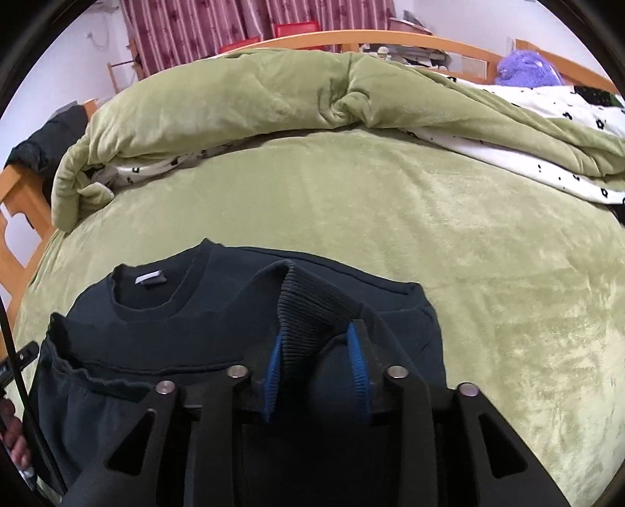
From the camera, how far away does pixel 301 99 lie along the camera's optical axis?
387mm

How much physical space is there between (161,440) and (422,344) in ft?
0.52

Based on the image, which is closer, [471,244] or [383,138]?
[471,244]

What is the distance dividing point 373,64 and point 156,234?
524 millimetres

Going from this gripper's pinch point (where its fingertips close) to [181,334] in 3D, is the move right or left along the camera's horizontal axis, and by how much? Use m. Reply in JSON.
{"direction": "left", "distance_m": 0.103}

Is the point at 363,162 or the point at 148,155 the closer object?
the point at 363,162

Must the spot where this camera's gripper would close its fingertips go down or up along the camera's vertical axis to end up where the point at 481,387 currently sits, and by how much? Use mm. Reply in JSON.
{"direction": "down", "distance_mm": 54}

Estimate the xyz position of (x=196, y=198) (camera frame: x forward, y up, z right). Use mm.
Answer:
(352, 111, -200)

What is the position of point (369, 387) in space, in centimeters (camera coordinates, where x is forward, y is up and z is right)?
(7.4, -4.2, 1.8)

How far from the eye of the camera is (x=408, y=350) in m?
0.15

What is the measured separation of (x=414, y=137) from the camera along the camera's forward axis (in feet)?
1.30

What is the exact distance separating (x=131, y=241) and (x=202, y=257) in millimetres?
219

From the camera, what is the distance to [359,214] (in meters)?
0.27

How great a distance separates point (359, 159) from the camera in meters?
0.35

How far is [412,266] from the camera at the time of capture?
21.2cm

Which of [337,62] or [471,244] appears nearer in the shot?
[471,244]

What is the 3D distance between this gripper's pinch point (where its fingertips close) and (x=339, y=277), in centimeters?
8.4

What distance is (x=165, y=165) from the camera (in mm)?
443

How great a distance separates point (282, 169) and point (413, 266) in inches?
10.07

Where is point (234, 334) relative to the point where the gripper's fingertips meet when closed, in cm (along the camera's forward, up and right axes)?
(2.4, -1.1, -5.8)

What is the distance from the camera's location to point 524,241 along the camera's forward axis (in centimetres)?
20.6

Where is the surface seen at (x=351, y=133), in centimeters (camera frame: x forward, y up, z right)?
(41.5, 25.8, 6.6)

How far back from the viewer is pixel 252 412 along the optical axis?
0.06m

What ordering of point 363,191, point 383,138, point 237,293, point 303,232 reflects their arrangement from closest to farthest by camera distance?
1. point 237,293
2. point 303,232
3. point 363,191
4. point 383,138

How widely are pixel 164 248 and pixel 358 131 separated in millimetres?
411

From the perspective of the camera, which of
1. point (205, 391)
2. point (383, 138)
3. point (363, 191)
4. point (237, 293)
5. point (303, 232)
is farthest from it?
point (383, 138)

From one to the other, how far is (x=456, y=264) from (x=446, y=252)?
0.02 m
